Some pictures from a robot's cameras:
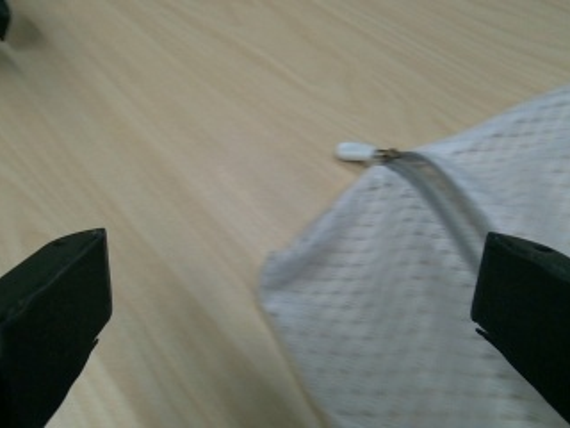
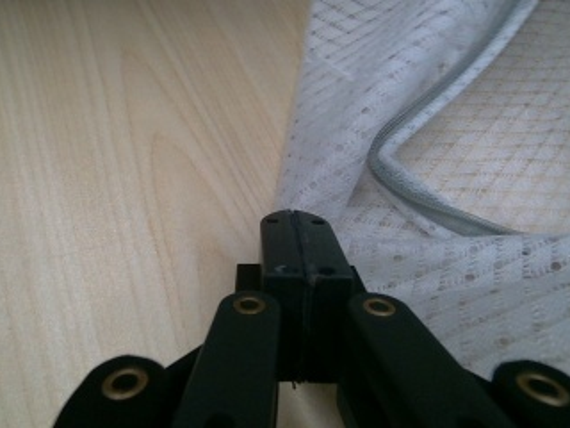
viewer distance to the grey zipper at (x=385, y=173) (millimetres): 114
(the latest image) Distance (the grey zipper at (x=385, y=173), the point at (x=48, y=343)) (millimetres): 105
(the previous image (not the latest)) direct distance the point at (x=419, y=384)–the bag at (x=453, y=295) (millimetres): 35
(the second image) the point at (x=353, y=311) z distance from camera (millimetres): 68
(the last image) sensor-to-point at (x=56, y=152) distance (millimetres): 122
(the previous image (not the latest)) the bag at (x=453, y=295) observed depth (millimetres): 149
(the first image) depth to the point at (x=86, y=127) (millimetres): 192
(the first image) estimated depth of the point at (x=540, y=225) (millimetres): 168
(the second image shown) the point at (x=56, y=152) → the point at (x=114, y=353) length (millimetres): 69
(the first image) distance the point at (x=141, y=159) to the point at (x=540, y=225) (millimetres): 178
